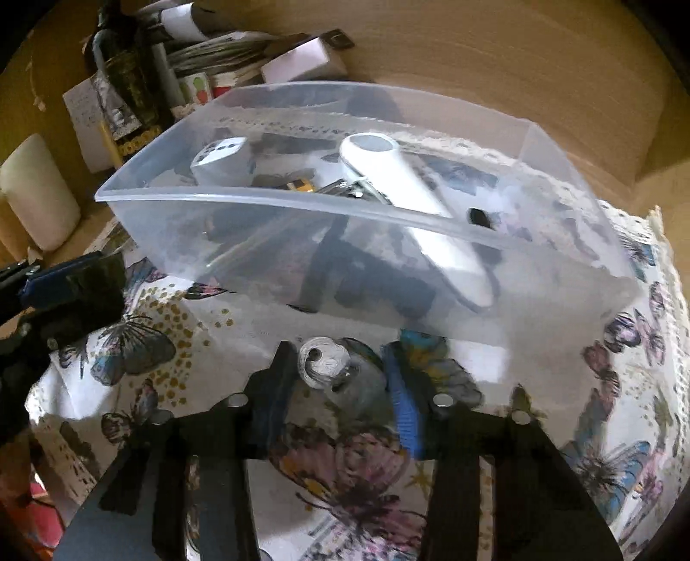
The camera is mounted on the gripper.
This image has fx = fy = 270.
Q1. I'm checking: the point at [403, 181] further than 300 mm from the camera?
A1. No

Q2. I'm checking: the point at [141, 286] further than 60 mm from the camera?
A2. Yes

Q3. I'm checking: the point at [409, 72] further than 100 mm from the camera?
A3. Yes

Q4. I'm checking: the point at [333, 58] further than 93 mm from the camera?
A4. Yes

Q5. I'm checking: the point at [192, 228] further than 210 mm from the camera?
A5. No

